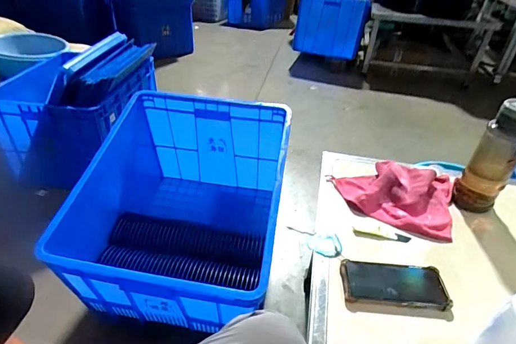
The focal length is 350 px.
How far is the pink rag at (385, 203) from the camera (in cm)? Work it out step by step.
Edges: (329, 179), (451, 216)
Real size across the view: about 27.1 cm
Size in pixels = sqrt((451 - 329)^2 + (216 - 179)^2) = 127 px
Depth = focal length * real size / size in pixels = 350 * 27.1 / 127 = 74.7 cm
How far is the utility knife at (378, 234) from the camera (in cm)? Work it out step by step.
Edges: (352, 228), (411, 238)
Real size across the view: about 11.5 cm
Size in pixels = sqrt((411 - 352)^2 + (238 - 228)^2) = 60 px
Depth = focal length * real size / size in pixels = 350 * 11.5 / 60 = 67.1 cm
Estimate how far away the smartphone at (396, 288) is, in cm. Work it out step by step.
Edges: (342, 281), (447, 290)
Real size across the view: about 17.2 cm
Size in pixels = sqrt((447 - 342)^2 + (290 - 281)^2) = 105 px
Depth = focal length * real size / size in pixels = 350 * 17.2 / 105 = 57.3 cm
